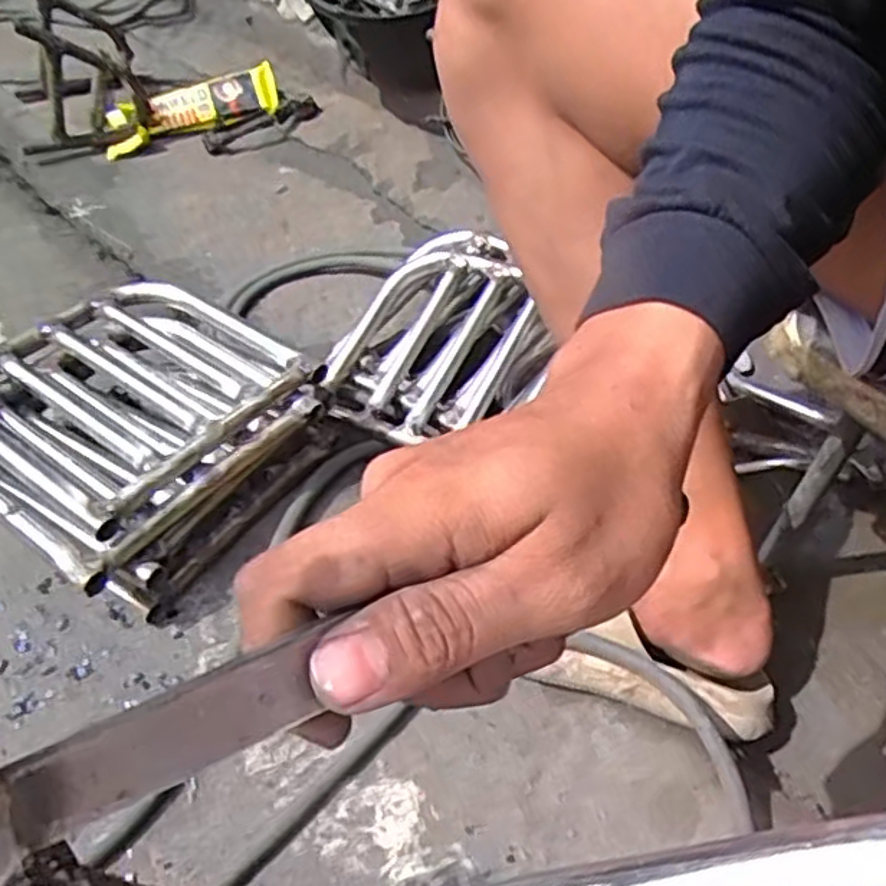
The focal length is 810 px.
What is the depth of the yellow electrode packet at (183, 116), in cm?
137.3
